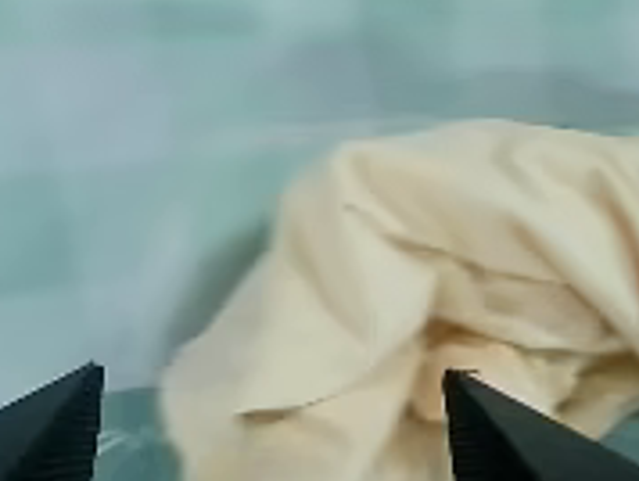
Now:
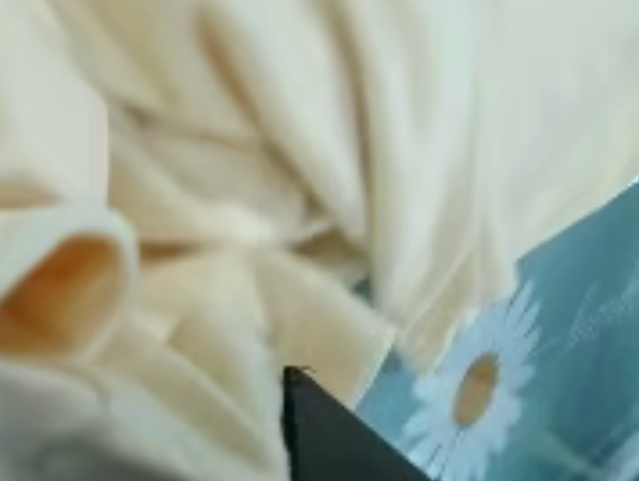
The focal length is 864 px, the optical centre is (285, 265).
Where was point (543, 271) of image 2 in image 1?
out of view
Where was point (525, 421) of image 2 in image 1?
out of view
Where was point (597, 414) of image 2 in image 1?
out of view
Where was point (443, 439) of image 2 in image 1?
out of view
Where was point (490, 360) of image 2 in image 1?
out of view
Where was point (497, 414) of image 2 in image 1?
out of view
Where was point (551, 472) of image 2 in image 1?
out of view
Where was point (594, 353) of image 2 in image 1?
out of view
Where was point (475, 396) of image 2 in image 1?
out of view
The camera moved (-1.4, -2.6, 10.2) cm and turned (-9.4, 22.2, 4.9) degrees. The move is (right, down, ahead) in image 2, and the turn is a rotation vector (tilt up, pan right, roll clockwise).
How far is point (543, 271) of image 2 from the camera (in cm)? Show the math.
In image 1: out of view, so can't triangulate
Depth by eye ~ 43.3 cm
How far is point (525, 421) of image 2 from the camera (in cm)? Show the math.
In image 1: out of view, so can't triangulate
Depth by eye ~ 47.4 cm
